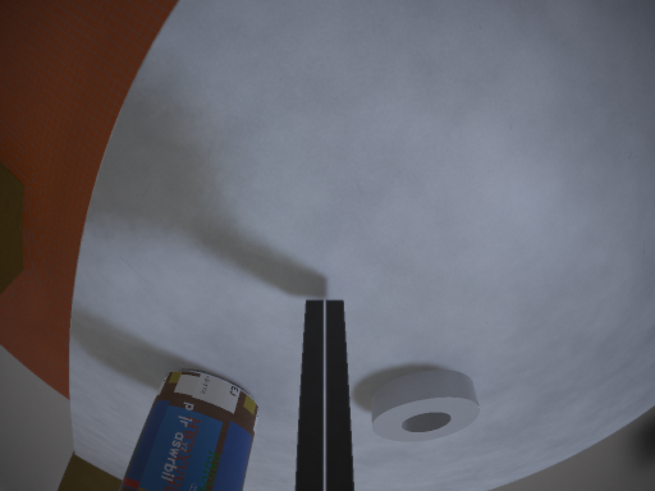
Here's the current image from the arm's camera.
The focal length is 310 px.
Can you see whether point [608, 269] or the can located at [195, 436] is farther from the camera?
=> can located at [195, 436]
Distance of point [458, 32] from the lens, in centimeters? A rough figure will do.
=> 7
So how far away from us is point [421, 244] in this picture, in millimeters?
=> 118
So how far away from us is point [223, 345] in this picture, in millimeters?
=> 164
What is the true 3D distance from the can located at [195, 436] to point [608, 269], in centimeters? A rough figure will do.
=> 24
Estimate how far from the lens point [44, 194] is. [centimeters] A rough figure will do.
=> 104
